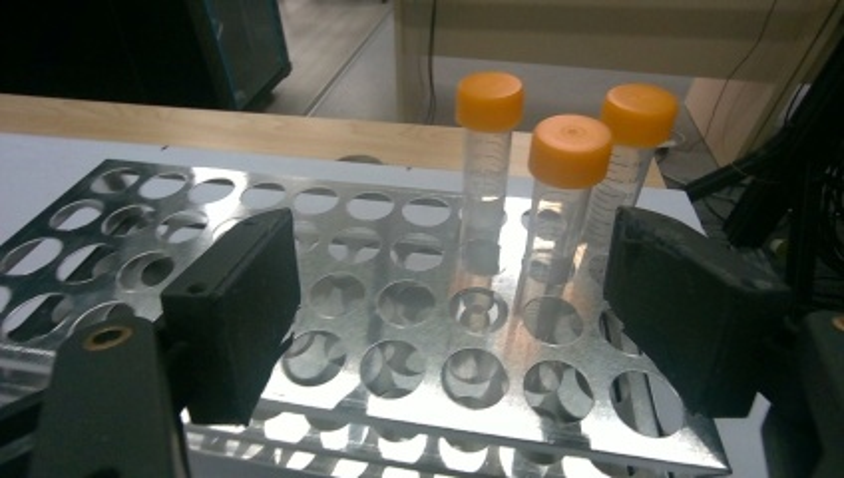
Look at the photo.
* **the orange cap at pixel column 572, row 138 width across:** 2.0 cm
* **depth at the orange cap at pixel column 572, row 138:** 11.3 cm
